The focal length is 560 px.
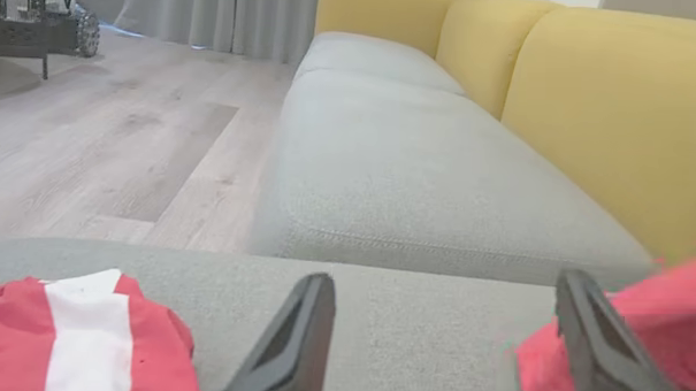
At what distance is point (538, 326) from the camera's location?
43.2cm

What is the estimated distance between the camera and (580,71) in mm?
1198

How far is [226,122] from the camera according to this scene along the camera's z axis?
2238 mm

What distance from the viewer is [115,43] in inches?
130.07

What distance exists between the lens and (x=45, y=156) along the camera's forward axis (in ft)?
5.329

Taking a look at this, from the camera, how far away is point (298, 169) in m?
0.821

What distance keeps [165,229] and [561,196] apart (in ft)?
2.894

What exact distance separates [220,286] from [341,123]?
625 mm

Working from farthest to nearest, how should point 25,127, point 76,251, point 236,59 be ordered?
point 236,59, point 25,127, point 76,251

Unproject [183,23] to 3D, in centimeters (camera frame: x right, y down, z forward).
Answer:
(-98.2, -104.3, 371.2)

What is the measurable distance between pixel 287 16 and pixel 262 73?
57.2 centimetres

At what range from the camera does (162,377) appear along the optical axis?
0.971ft

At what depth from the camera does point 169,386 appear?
0.292 meters

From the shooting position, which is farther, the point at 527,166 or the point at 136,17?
the point at 136,17

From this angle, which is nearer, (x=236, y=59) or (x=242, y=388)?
(x=242, y=388)

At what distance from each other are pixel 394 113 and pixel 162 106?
54.73 inches

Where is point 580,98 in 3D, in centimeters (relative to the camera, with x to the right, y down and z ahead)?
(50.0, -21.3, 117.1)

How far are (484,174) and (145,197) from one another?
94.3 centimetres

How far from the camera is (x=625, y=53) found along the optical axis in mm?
1032

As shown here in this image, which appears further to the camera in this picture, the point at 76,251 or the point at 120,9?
the point at 120,9

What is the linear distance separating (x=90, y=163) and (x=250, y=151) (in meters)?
0.501

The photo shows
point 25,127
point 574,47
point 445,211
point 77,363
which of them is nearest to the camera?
point 77,363

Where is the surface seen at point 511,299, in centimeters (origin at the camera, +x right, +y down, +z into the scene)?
(14.3, 9.2, 47.6)
